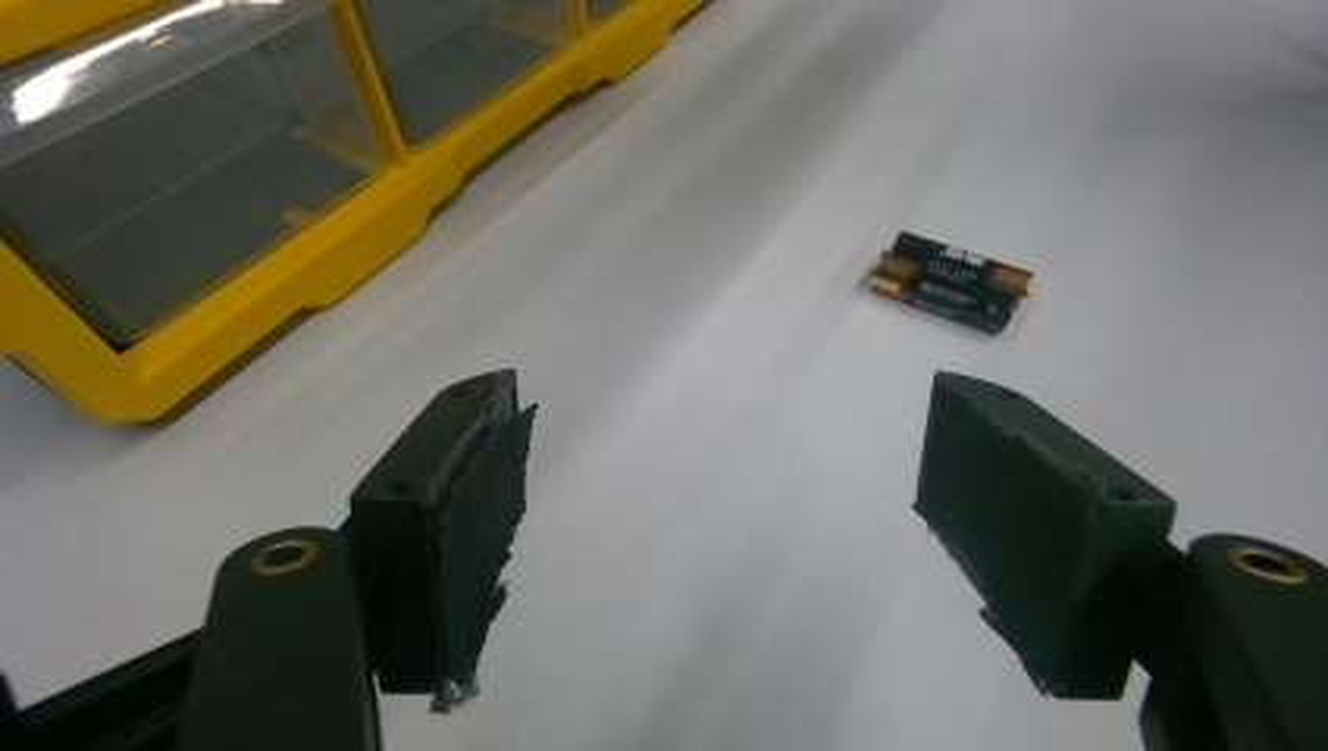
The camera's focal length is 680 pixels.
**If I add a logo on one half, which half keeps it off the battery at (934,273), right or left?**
left

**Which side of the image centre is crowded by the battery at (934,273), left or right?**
right

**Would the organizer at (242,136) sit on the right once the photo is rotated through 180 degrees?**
yes

